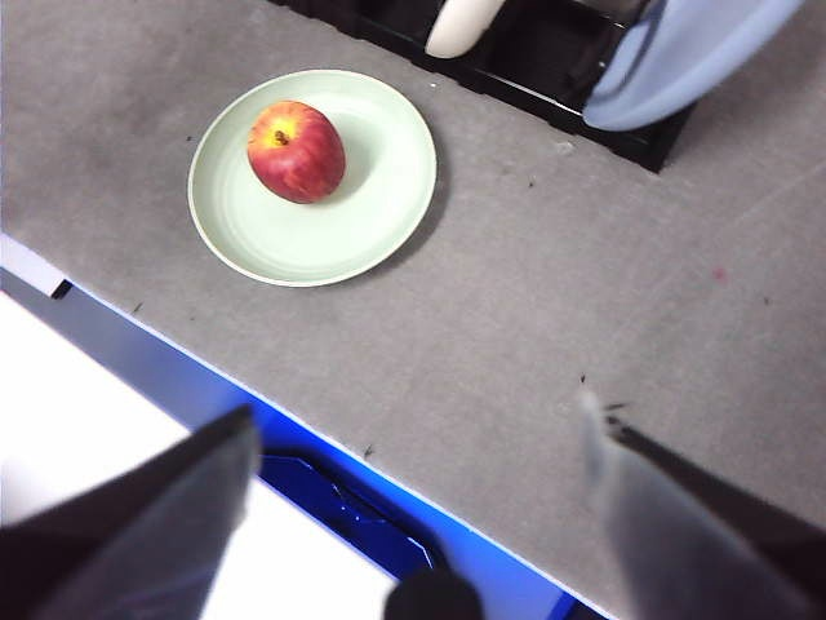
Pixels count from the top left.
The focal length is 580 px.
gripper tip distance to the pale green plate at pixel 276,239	36.9 cm
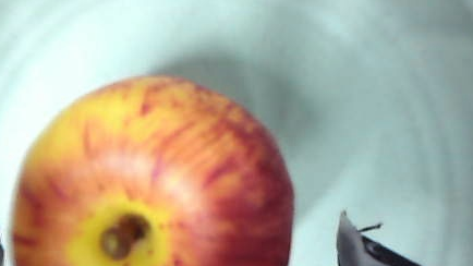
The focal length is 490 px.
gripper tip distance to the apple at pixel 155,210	3.3 cm
